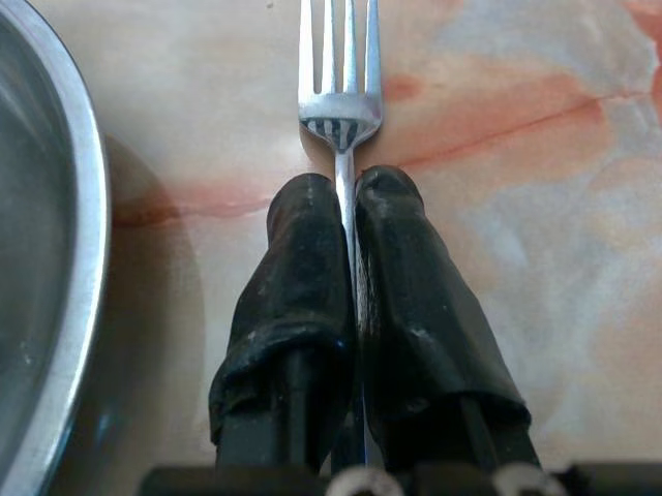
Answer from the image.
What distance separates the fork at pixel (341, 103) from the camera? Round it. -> 0.11 meters
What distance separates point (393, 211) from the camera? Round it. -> 0.08 meters
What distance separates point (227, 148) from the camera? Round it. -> 0.11 meters
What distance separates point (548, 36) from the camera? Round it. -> 0.13 meters
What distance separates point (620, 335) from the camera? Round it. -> 0.09 meters
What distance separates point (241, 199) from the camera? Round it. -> 0.10 meters
